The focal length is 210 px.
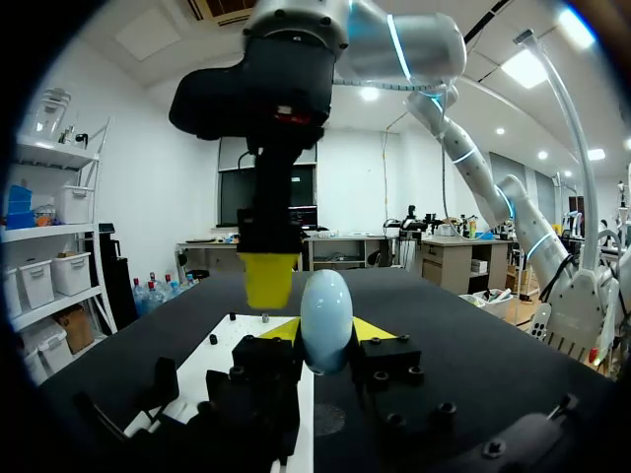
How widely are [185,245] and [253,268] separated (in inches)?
105.31

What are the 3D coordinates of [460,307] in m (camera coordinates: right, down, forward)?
(0.265, 0.132, 0.328)

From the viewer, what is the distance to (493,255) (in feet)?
5.091

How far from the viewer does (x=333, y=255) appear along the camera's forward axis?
2.754 metres

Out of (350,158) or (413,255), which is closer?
(413,255)

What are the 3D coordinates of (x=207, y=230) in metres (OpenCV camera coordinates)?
(-1.833, -0.166, 2.867)

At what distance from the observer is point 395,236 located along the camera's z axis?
2363mm

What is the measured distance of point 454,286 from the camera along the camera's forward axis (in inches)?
62.27

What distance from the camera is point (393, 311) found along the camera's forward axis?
35.5cm

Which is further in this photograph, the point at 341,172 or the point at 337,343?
the point at 341,172

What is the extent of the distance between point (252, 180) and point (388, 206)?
2.088 metres

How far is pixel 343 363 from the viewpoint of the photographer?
0.288 ft

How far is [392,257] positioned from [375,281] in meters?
2.110

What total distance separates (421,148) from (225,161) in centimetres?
309.2

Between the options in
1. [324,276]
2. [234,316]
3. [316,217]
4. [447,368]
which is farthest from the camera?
[316,217]

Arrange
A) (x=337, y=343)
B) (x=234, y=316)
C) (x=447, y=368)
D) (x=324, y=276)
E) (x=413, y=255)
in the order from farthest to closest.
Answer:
(x=413, y=255)
(x=234, y=316)
(x=447, y=368)
(x=324, y=276)
(x=337, y=343)

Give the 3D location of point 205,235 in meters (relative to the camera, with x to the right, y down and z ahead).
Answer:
(-1.860, -0.089, 2.850)

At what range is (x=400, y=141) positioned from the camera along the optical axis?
289.2cm

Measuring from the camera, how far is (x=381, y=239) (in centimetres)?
262.7

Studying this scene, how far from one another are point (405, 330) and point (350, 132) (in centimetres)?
314.4

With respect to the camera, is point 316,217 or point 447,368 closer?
point 447,368

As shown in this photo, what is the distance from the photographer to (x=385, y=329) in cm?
29.4

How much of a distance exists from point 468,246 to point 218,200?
11.100 feet
